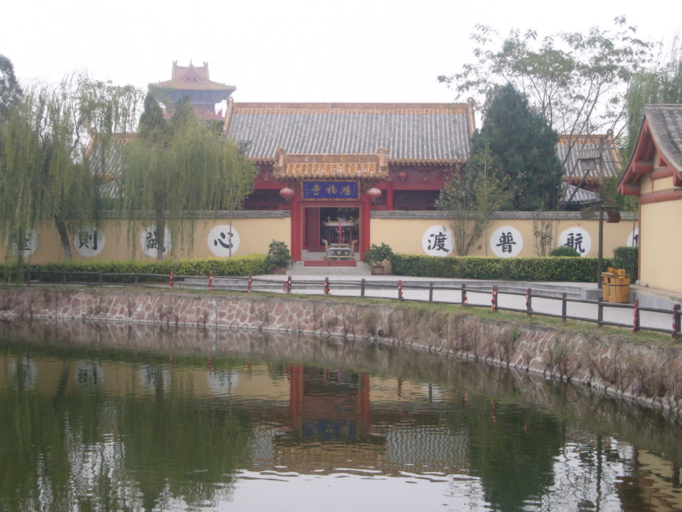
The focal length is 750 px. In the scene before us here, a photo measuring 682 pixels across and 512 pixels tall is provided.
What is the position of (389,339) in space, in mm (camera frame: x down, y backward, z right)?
(1827, -16609, 1064)

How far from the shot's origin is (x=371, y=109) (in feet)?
103

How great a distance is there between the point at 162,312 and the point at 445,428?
11045 mm

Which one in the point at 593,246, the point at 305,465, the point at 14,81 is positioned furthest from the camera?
the point at 14,81

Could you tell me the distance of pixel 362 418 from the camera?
10.7m

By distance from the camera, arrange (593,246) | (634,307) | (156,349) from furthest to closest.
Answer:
(593,246), (156,349), (634,307)

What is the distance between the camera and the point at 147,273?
68.4 ft

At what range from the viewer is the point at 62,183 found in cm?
1984

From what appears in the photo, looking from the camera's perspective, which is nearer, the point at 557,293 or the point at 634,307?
the point at 634,307

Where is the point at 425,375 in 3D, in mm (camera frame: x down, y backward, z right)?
(2125, -13477, 1518)

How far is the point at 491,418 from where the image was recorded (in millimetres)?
10609

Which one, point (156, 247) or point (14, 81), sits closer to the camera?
point (156, 247)

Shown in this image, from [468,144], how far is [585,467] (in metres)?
21.3

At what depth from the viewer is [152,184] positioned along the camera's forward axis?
69.2 ft

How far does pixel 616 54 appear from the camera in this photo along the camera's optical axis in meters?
24.7

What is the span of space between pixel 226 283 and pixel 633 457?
13400 mm

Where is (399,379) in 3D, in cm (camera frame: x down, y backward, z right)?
(216, -1319, 102)

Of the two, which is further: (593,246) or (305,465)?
(593,246)

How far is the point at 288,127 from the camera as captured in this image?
30.6 m

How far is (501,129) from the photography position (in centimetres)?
2475

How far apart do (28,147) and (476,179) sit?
13288 millimetres

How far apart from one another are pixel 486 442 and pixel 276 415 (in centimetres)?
307

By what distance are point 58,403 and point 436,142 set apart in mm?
20279
